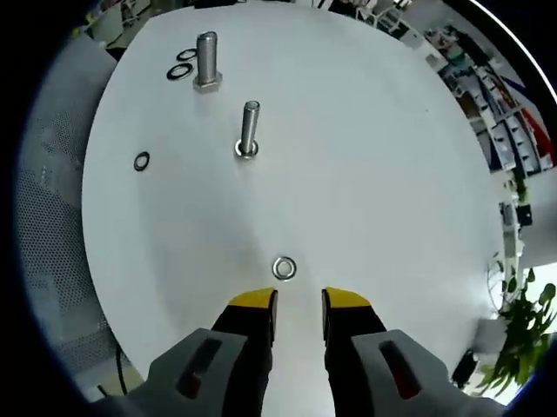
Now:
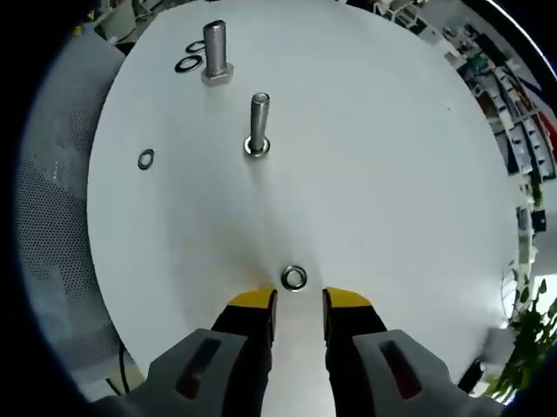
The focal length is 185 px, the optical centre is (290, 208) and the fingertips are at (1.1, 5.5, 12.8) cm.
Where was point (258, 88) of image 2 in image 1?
[247, 96]
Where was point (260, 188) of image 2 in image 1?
[251, 189]
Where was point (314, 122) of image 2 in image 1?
[299, 127]
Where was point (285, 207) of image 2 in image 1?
[274, 205]
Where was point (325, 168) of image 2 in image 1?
[310, 169]
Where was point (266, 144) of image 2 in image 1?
[255, 147]
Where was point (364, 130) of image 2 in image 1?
[345, 134]
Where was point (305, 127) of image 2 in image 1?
[290, 131]
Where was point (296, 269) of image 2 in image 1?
[285, 260]
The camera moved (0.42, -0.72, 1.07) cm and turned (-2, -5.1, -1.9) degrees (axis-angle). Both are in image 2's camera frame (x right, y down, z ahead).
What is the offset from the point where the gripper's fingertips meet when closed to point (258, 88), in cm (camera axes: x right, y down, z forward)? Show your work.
Match in image 1: (247, 96)
Lens distortion: too large to triangulate
Depth ≈ 15.0 cm
Right of the camera ≈ -3.2 cm
Down from the camera ≈ -11.8 cm
From the fingertips = (right, down, depth) − fingertips = (-3.2, -11.8, 15.0) − (1.1, 5.5, 12.8) = (-4.3, -17.3, 2.2) cm
Between the fingers? no
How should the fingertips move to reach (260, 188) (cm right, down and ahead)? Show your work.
Match in image 1: (251, 189)
Lens distortion: small
With the camera's turn undone = (251, 189) rotated by (2, 5.1, 1.9) degrees = (269, 182)
Parallax in x = 269 − 260 = 9 px, too small to triangulate
Depth ≈ 13.5 cm
Right of the camera = (x − centre x) × depth ÷ focal length = (260 − 290) × 13.5 ÷ 185 = -2.2 cm
Down from the camera = (y − centre y) × depth ÷ focal length = (188 − 208) × 13.5 ÷ 185 = -1.5 cm
From the fingertips = (right, down, depth) − fingertips = (-2.2, -1.5, 13.5) − (1.1, 5.5, 12.8) = (-3.3, -7.0, 0.7) cm
Between the fingers? no
